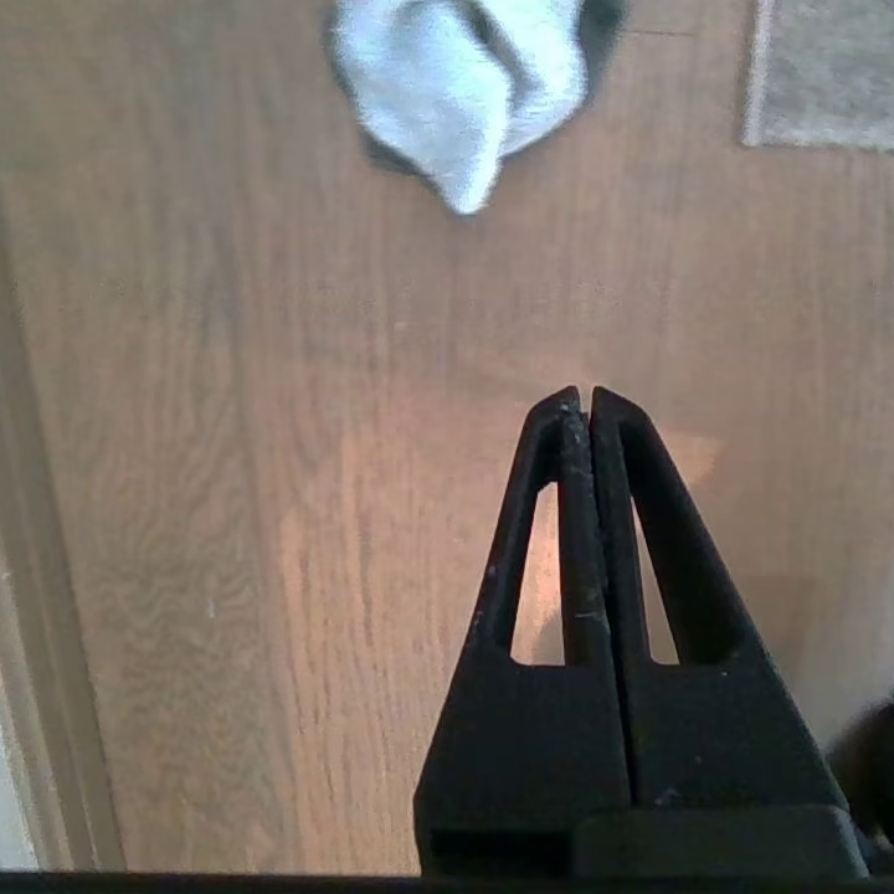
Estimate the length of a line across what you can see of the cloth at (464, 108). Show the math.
Physical size: about 11.2 cm
Endpoints: (354, 108), (579, 108)
Size in pixels = 579 - 354 = 225 px
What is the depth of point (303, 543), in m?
0.52
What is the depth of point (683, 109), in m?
0.43
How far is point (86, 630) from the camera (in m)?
0.54
